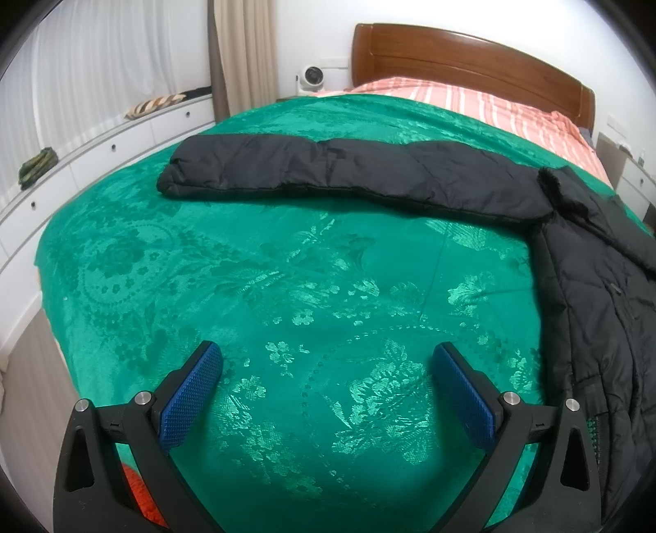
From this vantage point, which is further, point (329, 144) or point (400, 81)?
point (400, 81)

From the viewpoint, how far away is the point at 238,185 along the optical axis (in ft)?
0.693

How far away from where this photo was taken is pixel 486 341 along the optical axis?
119 millimetres

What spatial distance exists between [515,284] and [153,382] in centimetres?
23.7

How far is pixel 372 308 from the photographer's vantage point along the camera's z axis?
138 millimetres

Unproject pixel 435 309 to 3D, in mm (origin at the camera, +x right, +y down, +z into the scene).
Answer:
(62, 21, 136)

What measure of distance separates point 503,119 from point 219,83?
2065mm

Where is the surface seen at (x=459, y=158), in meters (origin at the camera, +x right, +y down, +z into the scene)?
(0.148, -0.129, 0.237)

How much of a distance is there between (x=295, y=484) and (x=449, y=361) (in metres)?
0.081

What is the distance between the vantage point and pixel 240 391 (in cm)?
10.3

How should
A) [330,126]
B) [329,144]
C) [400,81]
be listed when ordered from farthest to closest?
[400,81]
[330,126]
[329,144]

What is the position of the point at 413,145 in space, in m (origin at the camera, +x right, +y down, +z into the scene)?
(0.105, -0.158, 0.272)

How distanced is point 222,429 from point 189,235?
0.509 ft

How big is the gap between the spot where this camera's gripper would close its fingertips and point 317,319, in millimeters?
12

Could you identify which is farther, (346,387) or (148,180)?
(148,180)

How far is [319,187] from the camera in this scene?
0.662 feet

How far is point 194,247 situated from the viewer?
6.87 inches

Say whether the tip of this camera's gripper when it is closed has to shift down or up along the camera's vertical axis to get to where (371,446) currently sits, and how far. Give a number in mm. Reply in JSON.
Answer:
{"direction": "down", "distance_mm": 37}

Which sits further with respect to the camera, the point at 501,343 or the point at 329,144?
the point at 329,144

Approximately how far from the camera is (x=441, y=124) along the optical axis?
0.506m

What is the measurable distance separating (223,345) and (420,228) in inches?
6.37

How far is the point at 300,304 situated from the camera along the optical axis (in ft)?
0.458

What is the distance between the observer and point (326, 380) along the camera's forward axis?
10.9cm

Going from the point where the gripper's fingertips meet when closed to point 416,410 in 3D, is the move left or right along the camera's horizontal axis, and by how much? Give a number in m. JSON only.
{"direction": "right", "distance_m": 0.040}

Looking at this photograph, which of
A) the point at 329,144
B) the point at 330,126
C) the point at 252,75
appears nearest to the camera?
the point at 329,144

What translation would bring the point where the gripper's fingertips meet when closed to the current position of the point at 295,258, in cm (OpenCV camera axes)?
(-2.1, -4.4, 3.6)

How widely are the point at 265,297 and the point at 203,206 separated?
13.6 centimetres
